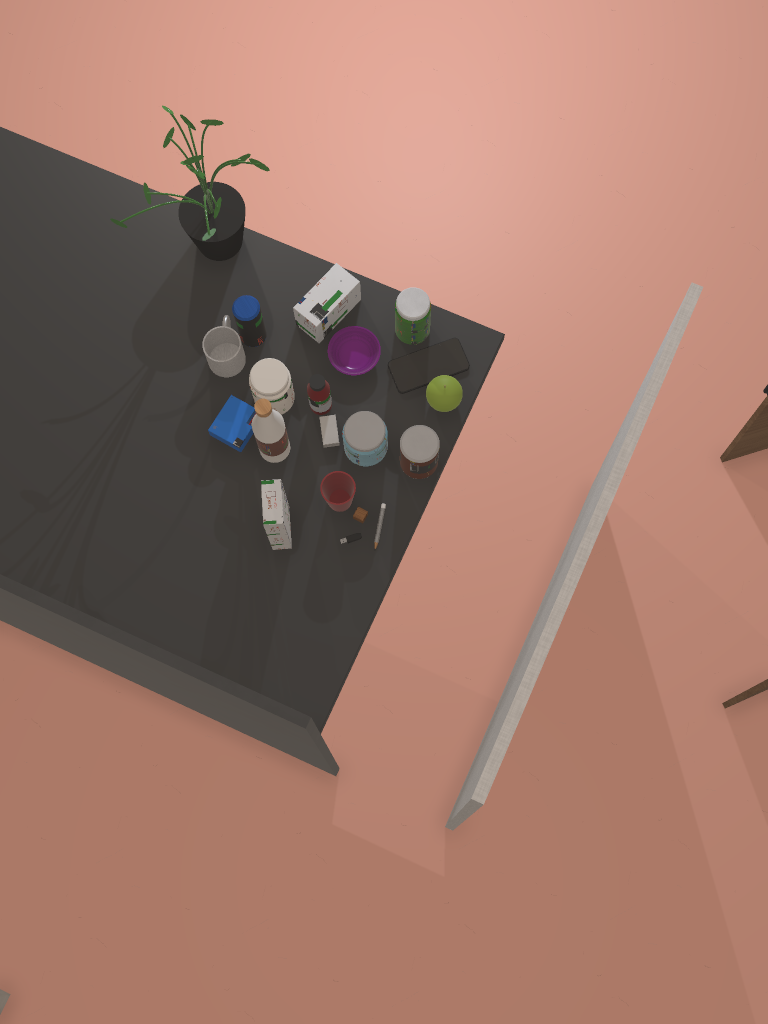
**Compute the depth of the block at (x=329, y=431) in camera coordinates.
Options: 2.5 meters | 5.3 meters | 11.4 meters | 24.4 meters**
2.5 meters

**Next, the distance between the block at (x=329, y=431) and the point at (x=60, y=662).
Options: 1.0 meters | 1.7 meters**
1.0 meters

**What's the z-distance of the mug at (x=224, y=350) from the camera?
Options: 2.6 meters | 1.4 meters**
2.6 meters

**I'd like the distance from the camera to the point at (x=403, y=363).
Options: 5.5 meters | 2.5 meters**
2.5 meters

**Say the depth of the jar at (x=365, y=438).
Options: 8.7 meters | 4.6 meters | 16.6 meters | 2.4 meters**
2.4 meters

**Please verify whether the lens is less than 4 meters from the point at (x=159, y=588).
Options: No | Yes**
Yes

